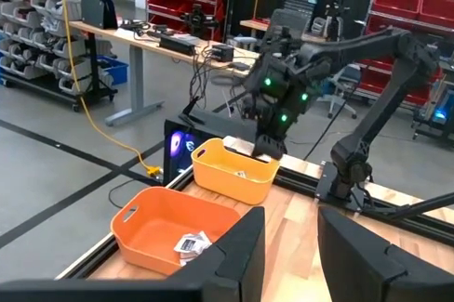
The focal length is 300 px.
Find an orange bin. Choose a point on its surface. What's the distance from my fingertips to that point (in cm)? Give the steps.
Where the fingertips would meet: at (293, 222), depth: about 11.0 cm
Orange bin: at (163, 214), depth: about 60.8 cm
Ahead = object depth - fingertip depth = 60.8 - 11.0 = 49.8 cm
Right of the fingertips: about -21.7 cm
Down from the fingertips: about 7.1 cm
Straight-line distance = sqrt(ahead^2 + right^2 + down^2) = sqrt(49.8^2 + (-21.7)^2 + 7.1^2) = 54.8 cm
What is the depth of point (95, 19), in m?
2.231
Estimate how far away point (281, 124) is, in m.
0.613
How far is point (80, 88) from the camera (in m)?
2.601
